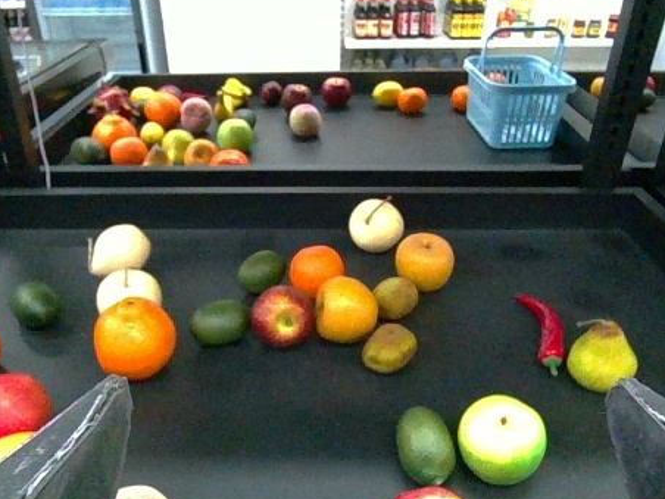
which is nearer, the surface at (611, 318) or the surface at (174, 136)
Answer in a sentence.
Comparing the surface at (611, 318) with the surface at (174, 136), the nearer to the camera is the surface at (611, 318).
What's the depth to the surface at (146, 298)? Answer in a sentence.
The z-distance from the camera to the surface at (146, 298) is 773 mm.
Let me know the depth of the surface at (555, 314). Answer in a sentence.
The camera sees the surface at (555, 314) at a depth of 798 mm.
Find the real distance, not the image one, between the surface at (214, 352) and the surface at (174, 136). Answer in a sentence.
distance from the surface at (214, 352) to the surface at (174, 136) is roughly 841 mm
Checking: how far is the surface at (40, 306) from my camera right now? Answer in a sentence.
Measured from the camera, the surface at (40, 306) is 774 mm away.
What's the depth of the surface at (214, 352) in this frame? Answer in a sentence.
From the lens, the surface at (214, 352) is about 741 mm away.
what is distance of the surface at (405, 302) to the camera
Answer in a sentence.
The scene depth at the surface at (405, 302) is 798 mm.
